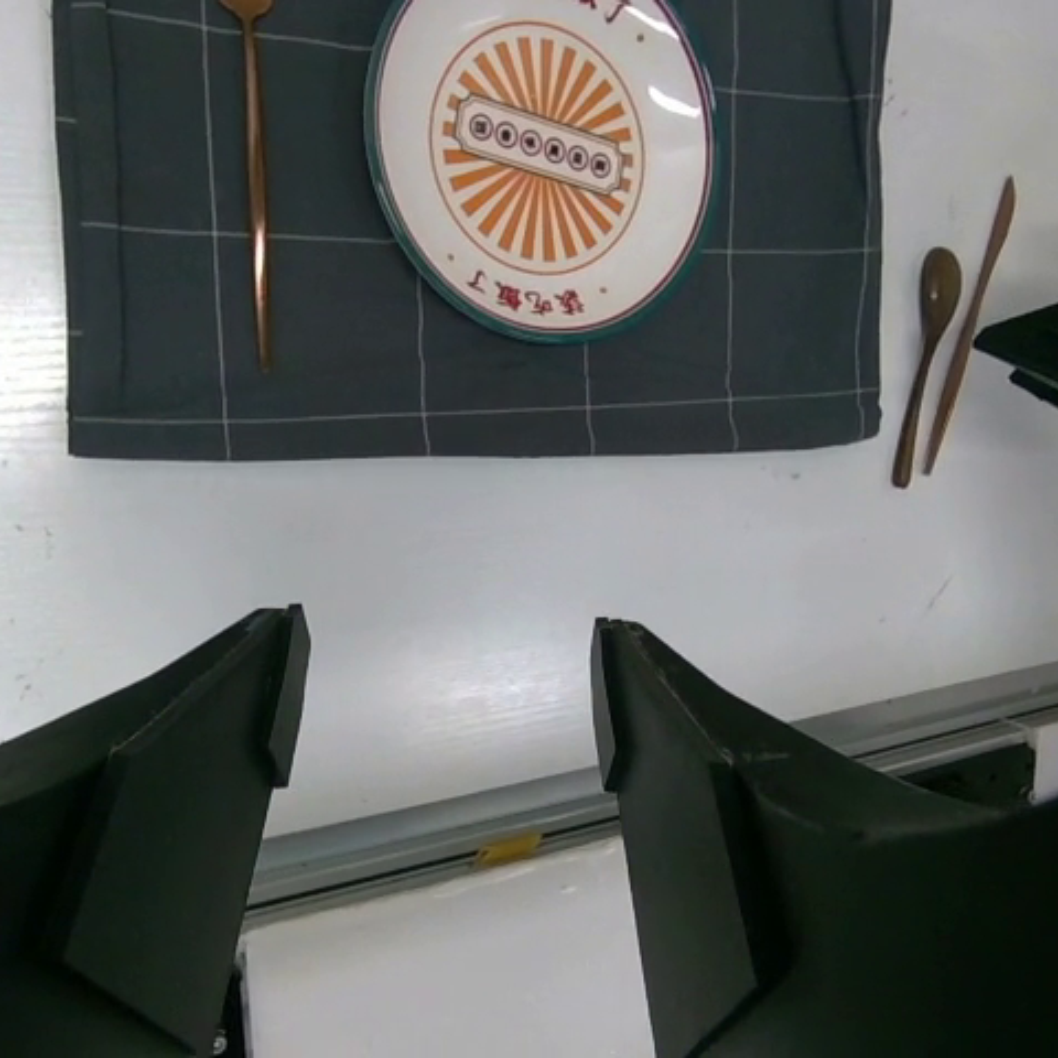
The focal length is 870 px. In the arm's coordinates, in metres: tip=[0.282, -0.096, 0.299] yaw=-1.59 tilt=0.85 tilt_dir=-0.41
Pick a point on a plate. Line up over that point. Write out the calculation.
Plate: at (538, 131)
Where the gripper would land: (223, 507)
Gap right in the picture ≈ 0.160 m
Gap up in the picture ≈ 0.192 m
Picture right, in the arm's axes = (cos(yaw), sin(yaw)) = (cos(-1.59), sin(-1.59)) = (-0.019, -1.000)
Picture up, in the arm's axes = (-sin(yaw), cos(yaw)) = (1.000, -0.019)
Move = gap right × picture right + gap up × picture up = 0.160 × (-0.019, -1.000) + 0.192 × (1.000, -0.019) = (0.189, -0.164) m
New position = tip + move = (0.282, -0.096) + (0.189, -0.164) = (0.471, -0.260) m
Length of the move = √(0.189² + (-0.164)²) = 0.250 m
Lined up before moving (within 0.02 m)? 0.250 ≥ 0.02, so no
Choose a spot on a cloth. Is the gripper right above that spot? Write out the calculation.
Cloth: at (759, 358)
Where the gripper would land: (223, 507)
Gap right in the picture ≈ 0.314 m
Gap up in the picture ≈ 0.083 m
Picture right, in the arm's axes = (cos(yaw), sin(yaw)) = (cos(-1.59), sin(-1.59)) = (-0.019, -1.000)
Picture up, in the arm's axes = (-sin(yaw), cos(yaw)) = (1.000, -0.019)
Move = gap right × picture right + gap up × picture up = 0.314 × (-0.019, -1.000) + 0.083 × (1.000, -0.019) = (0.077, -0.316) m
New position = tip + move = (0.282, -0.096) + (0.077, -0.316) = (0.359, -0.412) m
Length of the move = √(0.077² + (-0.316)²) = 0.325 m
Lined up (within 0.02 m)? 0.325 ≥ 0.02, so no
